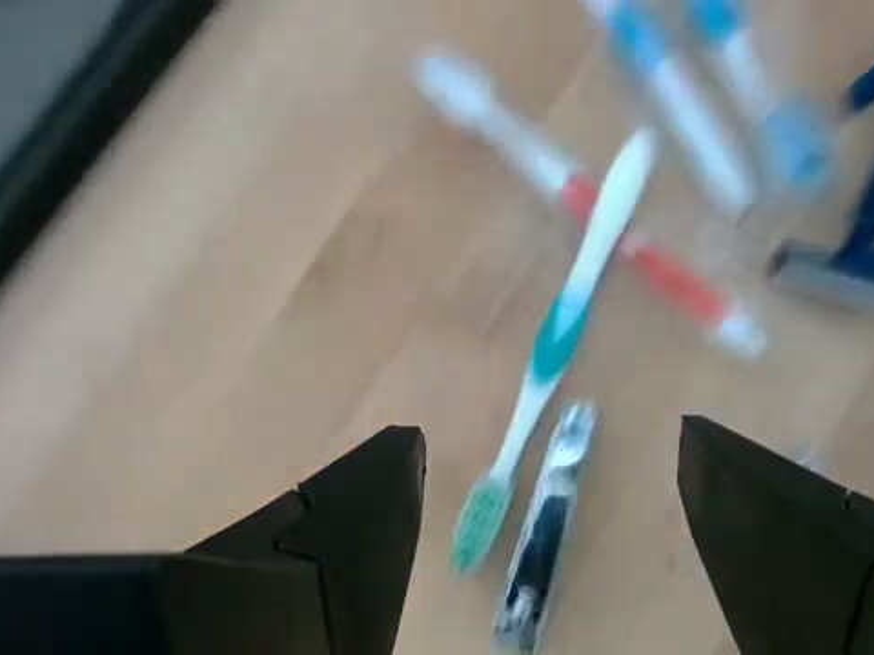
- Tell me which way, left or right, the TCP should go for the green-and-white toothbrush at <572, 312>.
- Right
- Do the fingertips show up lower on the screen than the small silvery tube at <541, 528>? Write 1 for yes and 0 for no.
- 0
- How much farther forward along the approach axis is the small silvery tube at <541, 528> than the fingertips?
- Roughly 5.6 centimeters
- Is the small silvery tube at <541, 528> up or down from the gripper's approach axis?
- Down
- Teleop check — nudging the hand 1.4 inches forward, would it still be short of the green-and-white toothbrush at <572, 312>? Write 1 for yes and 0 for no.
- 1
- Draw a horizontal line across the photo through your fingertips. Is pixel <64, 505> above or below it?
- Below
